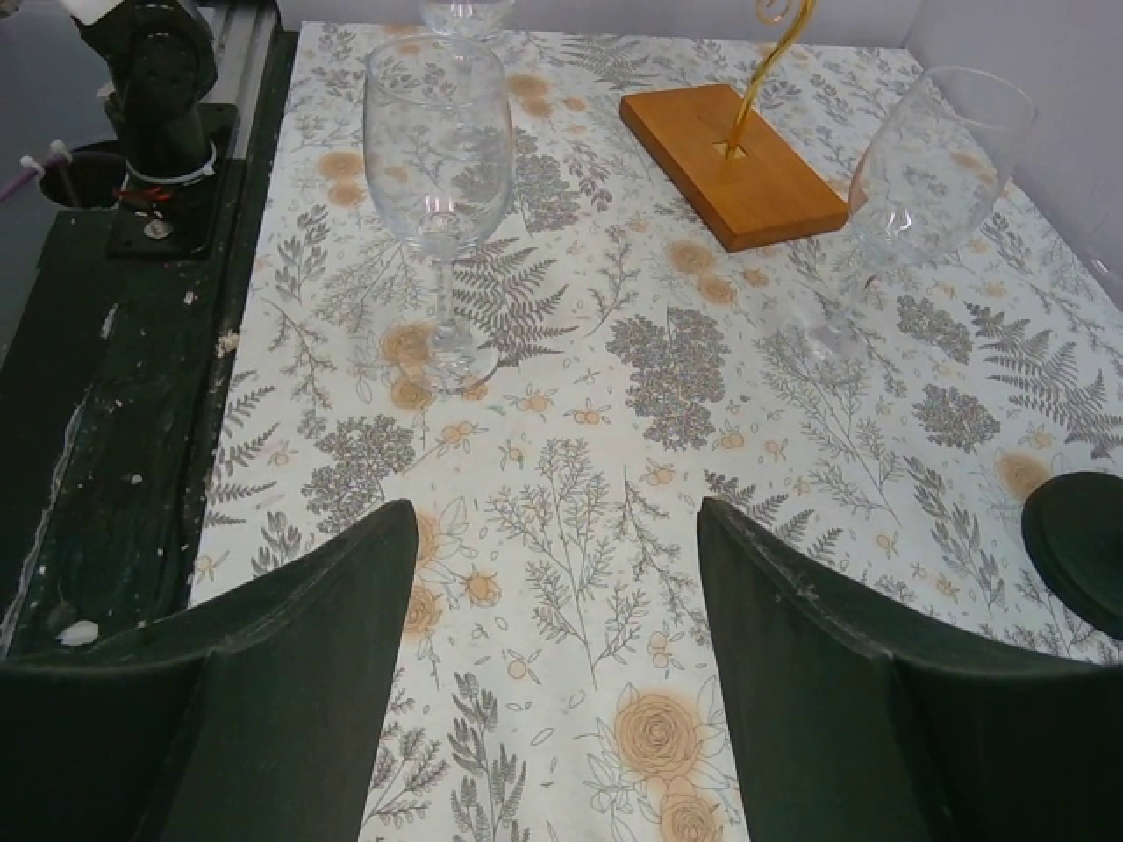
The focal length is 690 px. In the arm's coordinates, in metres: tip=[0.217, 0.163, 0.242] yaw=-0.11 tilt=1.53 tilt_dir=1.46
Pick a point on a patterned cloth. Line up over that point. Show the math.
Patterned cloth: pixel (555, 714)
Spot straight below the gripper: (503, 755)
Error right in the picture: about 0.025 m
Error up in the picture: about 0.020 m
Picture right, in the arm's axes = (cos(yaw), sin(yaw)) = (cos(-0.11), sin(-0.11)) = (0.994, -0.110)
Picture up, in the arm's axes = (-sin(yaw), cos(yaw)) = (0.110, 0.994)
Move = error right * picture right + error up * picture up = 0.025 * (0.994, -0.110) + 0.020 * (0.110, 0.994) = (0.027, 0.017) m
Goal = tip + move = (0.217, 0.163) + (0.027, 0.017) = (0.244, 0.180) m
Distance to move = sqrt(0.027^2 + 0.017^2) = 0.032 m
Lined up before the move (within 0.02 m)? 0.032 >= 0.02, so no
